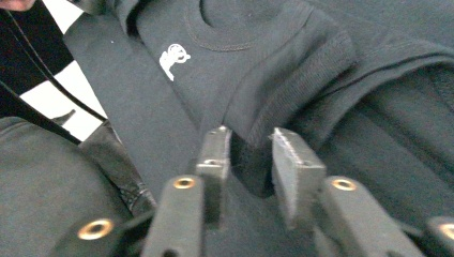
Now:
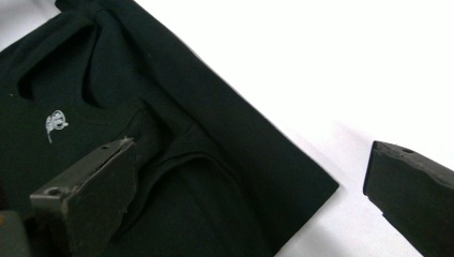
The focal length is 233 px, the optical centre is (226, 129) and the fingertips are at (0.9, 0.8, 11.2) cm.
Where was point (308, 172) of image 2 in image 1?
out of view
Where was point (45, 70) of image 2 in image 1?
[152, 2]
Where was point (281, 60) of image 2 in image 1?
out of view
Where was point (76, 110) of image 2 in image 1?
[198, 40]
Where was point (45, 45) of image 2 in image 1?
out of view
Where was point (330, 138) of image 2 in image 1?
out of view
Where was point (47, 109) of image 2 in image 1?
[160, 46]
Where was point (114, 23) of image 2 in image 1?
out of view
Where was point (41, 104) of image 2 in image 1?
[150, 42]
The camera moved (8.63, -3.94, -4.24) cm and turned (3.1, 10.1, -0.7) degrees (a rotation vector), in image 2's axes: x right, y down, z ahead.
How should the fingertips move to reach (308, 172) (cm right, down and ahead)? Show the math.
Match in image 1: out of view, so can't triangulate
Estimated depth ≈ 16.2 cm
Right of the camera = (x - centre x) × depth / focal length = (308 - 226) × 16.2 / 233 = 5.7 cm
Down from the camera = (y - centre y) × depth / focal length = (172 - 129) × 16.2 / 233 = 3.0 cm
From the fingertips = (right, down, depth) - fingertips = (5.7, 3.0, 16.2) - (0.9, 0.8, 11.2) = (4.8, 2.2, 5.0) cm
Between the fingers? no
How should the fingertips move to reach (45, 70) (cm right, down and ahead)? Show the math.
Match in image 1: (152, 2)
Lens distortion: small
Without the rotation = (152, 2) rotated by (-3.1, -10.1, 0.7) degrees = (108, 8)
Disparity in x = 108 - 45 = 63 px
Pixels from centre = 108 - 226 = -118 px
Depth = (focal length × move right - pixels from centre × move ahead) / disparity = (233 × 8.63 - (-118) × (-4.24)) / 63 = (2010.79 - 500.32) / 63 = 1510.47 / 63 = 24.0 cm
Right of the camera ≈ -18.8 cm
Down from the camera ≈ -6.2 cm
From the fingertips = (right, down, depth) - fingertips = (-18.8, -6.2, 24.0) - (0.9, 0.8, 11.2) = (-19.7, -7.0, 12.8) cm
Between the fingers? no
